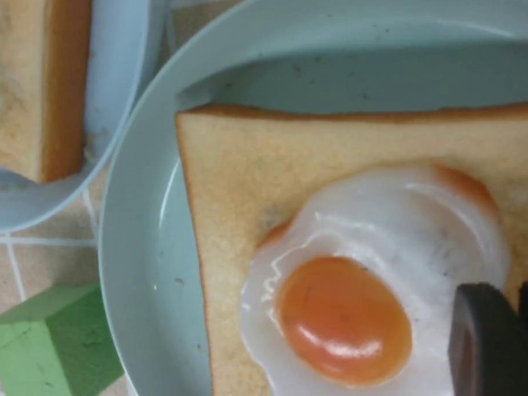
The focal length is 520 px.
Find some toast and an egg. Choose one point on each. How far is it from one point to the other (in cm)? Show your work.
Toast: pixel (272, 153), depth ≈ 14.2 cm
Egg: pixel (353, 304), depth ≈ 13.1 cm
Offset in the image plane ≈ 4.4 cm
Depth offset = 14.2 - 13.1 = 1.1 cm
Distance = √(offset in the image plane² + depth offset²) = √(4.4² + 1.1²) = 4.5 cm
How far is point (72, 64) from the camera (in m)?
0.17
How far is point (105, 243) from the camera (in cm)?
17.4
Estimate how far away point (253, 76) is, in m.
0.15
